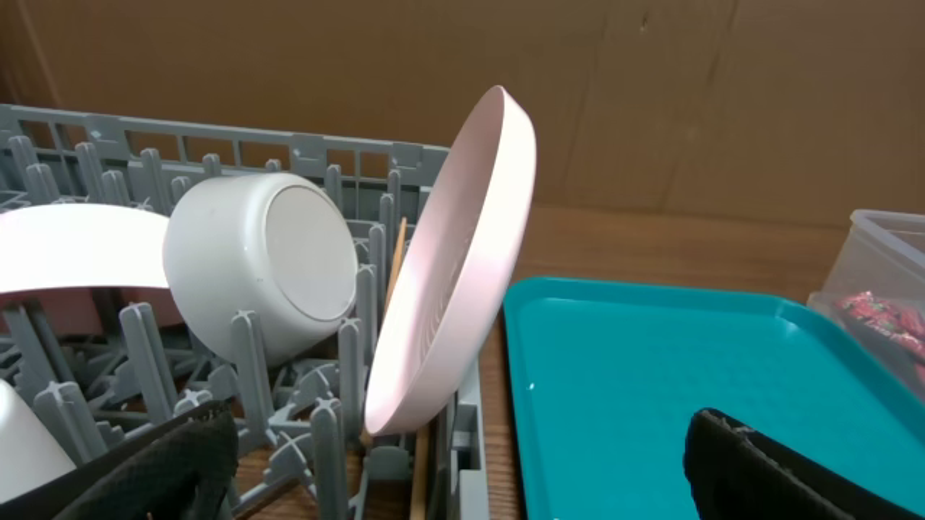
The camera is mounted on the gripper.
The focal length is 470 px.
Prompt: How far should you strafe to line up with the teal tray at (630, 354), in m?
Response: right: 0.133 m

Prompt: What is the depth value of the teal tray, in m?
Response: 0.375 m

